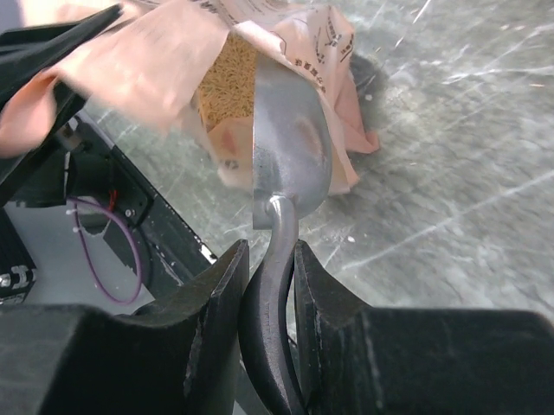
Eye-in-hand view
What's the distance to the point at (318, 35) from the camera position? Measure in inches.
approximately 9.7 in
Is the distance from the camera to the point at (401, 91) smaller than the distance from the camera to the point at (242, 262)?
nope
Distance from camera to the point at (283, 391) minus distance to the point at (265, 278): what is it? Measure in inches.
approximately -1.0 in
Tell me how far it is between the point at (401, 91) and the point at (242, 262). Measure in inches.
approximately 10.5 in
